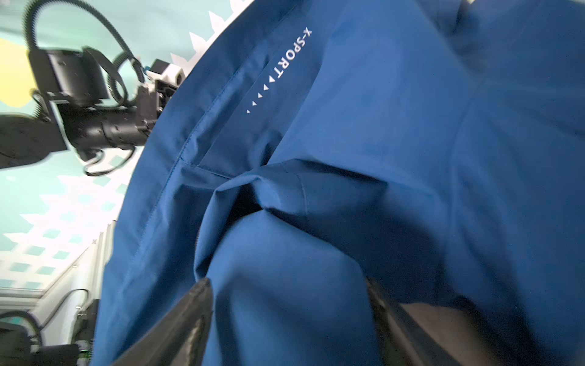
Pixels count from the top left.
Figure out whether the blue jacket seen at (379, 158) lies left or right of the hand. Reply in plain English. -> In this image, the blue jacket seen at (379, 158) sits on the gripper's right.
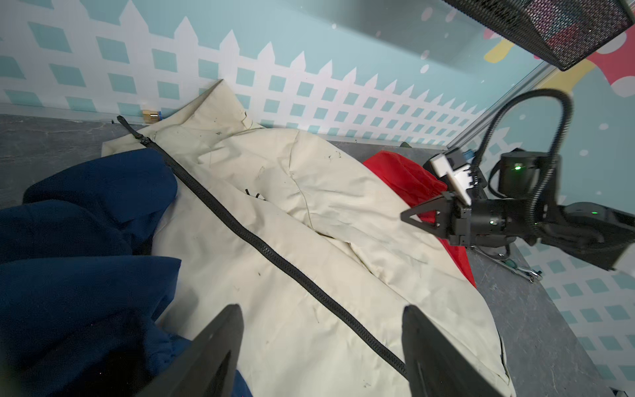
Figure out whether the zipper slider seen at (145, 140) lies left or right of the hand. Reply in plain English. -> In this image, the zipper slider seen at (145, 140) sits on the gripper's left.
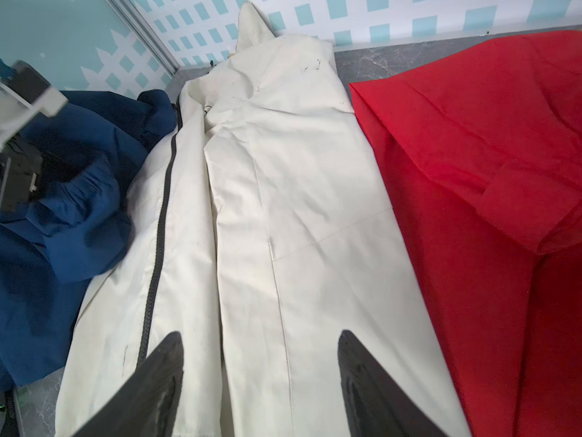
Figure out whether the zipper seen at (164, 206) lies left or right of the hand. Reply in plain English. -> In this image, the zipper seen at (164, 206) sits on the gripper's left.
